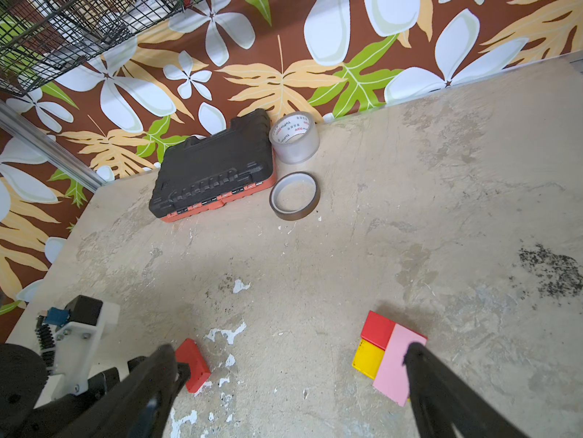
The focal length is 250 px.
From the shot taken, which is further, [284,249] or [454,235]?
[284,249]

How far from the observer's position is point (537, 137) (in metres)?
0.351

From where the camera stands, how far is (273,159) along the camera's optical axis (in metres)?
0.483

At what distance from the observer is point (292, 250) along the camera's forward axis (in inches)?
15.42

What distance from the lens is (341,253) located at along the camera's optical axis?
361 mm

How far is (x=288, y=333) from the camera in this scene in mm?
329

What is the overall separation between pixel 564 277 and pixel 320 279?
263 millimetres

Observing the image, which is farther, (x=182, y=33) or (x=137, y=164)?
(x=137, y=164)

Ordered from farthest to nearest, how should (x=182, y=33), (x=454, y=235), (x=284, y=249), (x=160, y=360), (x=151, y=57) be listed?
(x=151, y=57) > (x=182, y=33) > (x=284, y=249) > (x=454, y=235) > (x=160, y=360)

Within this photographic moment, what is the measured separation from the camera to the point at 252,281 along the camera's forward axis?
388mm

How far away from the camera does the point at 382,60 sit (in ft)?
1.501

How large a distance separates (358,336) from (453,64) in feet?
1.572

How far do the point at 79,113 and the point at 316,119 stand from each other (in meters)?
0.578

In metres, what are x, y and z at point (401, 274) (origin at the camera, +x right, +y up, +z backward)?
(0.141, -0.067, -0.318)

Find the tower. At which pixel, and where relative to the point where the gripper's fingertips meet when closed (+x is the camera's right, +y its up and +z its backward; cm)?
(390,354), offset (9.8, -7.3, -14.6)

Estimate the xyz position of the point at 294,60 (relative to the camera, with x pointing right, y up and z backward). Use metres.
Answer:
(0.006, 0.282, -0.468)

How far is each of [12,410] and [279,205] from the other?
0.361 m

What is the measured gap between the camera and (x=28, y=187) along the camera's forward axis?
24.88 inches
